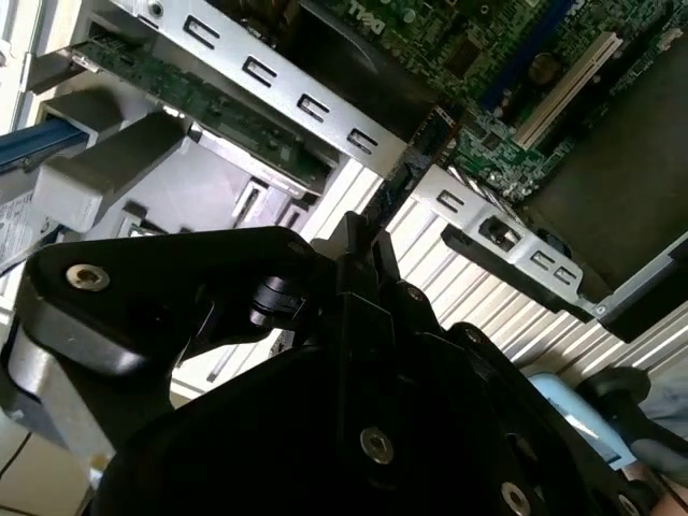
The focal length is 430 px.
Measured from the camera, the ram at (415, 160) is 14.0 cm away.
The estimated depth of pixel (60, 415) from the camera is 6.6 cm.
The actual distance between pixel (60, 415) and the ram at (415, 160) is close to 11.5 cm.
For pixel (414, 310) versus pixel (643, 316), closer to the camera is pixel (414, 310).
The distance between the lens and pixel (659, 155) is 25.5 cm.
